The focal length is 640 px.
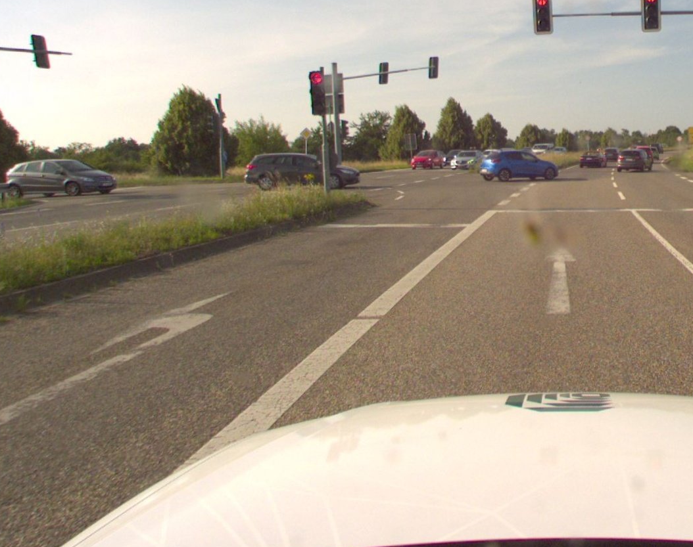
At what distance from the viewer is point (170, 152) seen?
5745cm

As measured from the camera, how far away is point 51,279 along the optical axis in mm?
8556

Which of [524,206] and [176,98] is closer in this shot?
[524,206]

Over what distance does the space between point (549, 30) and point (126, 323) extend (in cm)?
1748

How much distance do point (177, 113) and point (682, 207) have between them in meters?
49.3

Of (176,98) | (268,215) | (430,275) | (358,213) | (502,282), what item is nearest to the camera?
(502,282)

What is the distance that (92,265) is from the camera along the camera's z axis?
9.19 meters

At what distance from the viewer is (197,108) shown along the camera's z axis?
57255 millimetres

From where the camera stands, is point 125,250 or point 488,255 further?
point 125,250

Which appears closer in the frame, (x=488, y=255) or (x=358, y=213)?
(x=488, y=255)

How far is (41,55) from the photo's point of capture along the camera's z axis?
31920mm

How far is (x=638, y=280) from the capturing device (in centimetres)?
683

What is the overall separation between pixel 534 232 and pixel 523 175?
18.8 metres

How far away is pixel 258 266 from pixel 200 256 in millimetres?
1410

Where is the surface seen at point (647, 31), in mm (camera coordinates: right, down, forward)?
(9622, -7656, 18437)

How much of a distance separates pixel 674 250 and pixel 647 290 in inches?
110

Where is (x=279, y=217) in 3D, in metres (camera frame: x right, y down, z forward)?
(-1.22, -1.12, 13.86)

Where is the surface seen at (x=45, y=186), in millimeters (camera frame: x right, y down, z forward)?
(-11886, -3915, 31696)

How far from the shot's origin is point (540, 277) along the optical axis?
7360 millimetres

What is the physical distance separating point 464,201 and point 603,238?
8840 millimetres

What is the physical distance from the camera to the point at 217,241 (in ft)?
37.7

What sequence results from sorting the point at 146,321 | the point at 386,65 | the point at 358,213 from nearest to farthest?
the point at 146,321, the point at 358,213, the point at 386,65

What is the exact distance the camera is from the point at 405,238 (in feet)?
37.9
